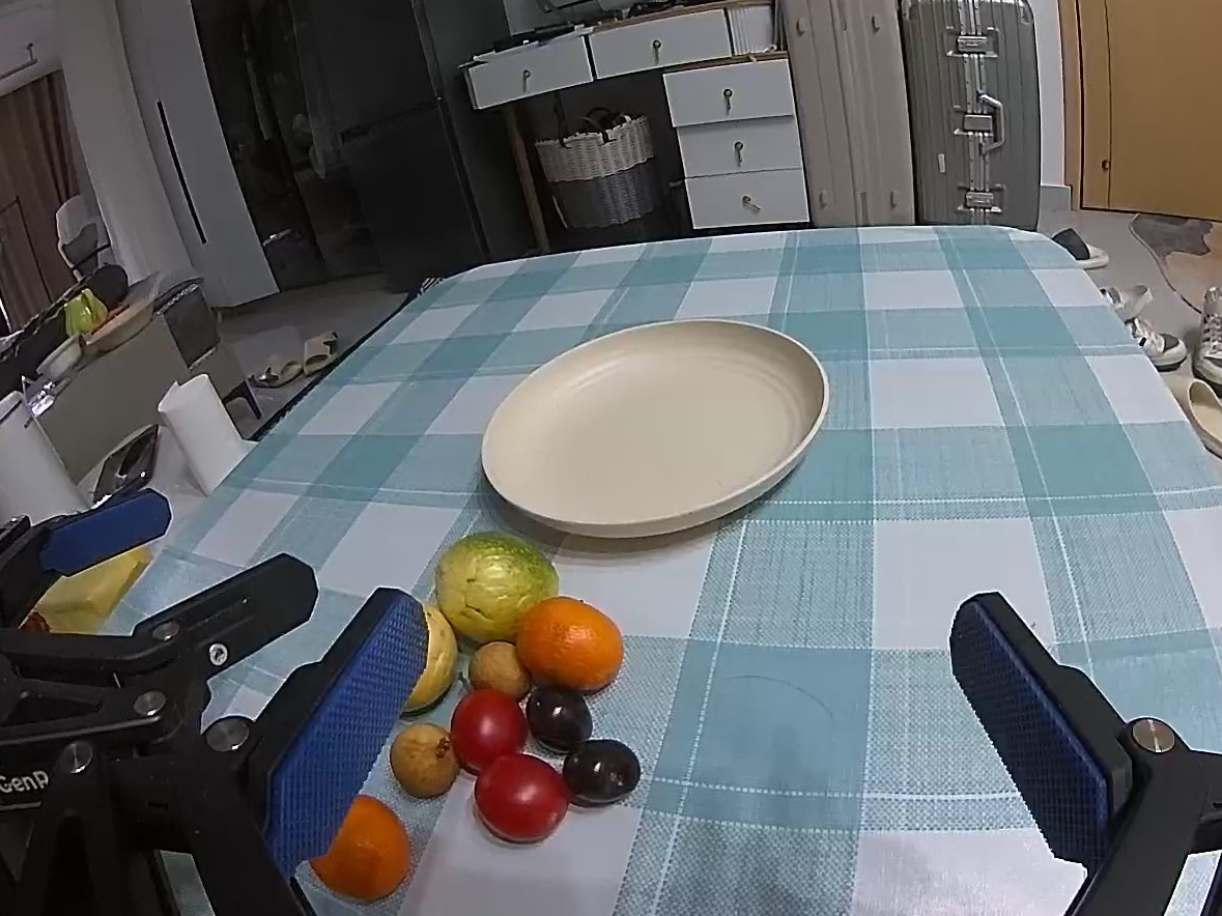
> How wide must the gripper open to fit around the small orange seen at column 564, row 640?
approximately 4.1 cm
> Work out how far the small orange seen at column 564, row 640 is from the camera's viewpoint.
approximately 22.5 cm
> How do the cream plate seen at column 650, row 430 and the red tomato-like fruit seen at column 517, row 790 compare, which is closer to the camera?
the red tomato-like fruit
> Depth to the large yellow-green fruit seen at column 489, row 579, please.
approximately 24.6 cm
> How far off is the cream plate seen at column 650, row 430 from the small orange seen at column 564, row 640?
approximately 17.4 cm
